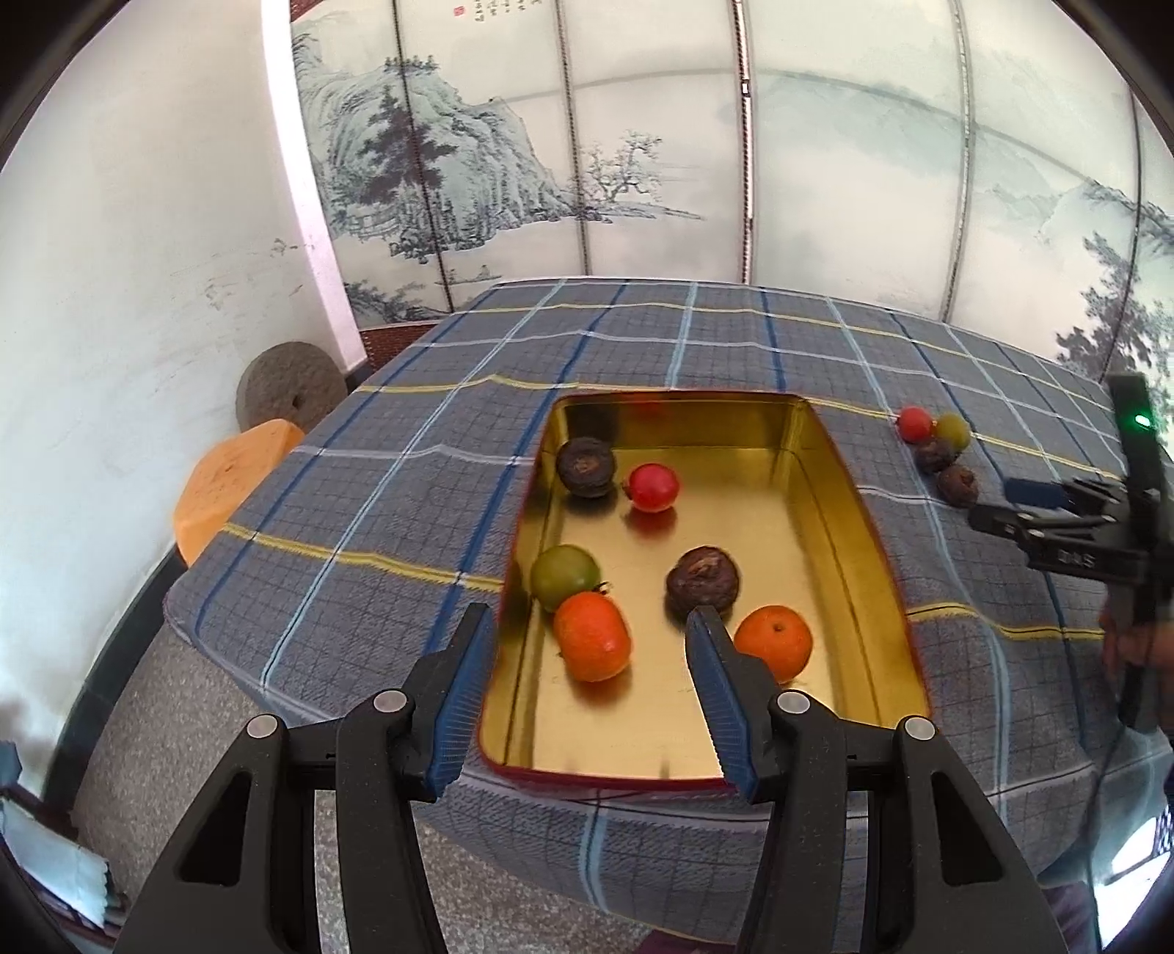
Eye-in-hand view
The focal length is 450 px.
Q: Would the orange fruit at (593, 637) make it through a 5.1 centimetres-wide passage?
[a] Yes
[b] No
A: [a] Yes
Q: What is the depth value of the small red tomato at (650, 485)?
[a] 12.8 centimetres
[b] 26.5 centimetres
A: [b] 26.5 centimetres
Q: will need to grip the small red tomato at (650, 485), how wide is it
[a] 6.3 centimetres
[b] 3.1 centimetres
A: [b] 3.1 centimetres
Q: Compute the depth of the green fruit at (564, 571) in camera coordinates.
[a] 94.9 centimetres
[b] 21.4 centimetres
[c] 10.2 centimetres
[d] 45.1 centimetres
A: [b] 21.4 centimetres
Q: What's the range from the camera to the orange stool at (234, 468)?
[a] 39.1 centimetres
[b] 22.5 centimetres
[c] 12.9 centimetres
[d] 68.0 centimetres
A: [d] 68.0 centimetres
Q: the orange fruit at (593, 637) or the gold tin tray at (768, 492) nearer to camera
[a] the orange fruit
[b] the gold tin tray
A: [a] the orange fruit
